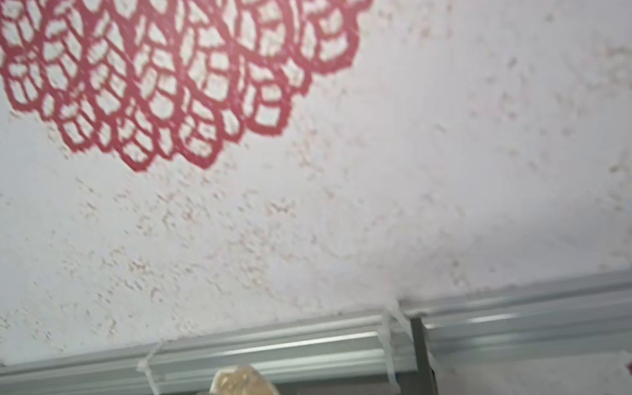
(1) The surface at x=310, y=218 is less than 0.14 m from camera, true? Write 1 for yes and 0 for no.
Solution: 0
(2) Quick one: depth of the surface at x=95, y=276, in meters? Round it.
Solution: 0.33 m
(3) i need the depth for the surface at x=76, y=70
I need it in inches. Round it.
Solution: 11 in
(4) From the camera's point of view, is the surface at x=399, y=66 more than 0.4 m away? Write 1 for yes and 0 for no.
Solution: 0
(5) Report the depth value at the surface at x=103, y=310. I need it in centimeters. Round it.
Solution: 34 cm
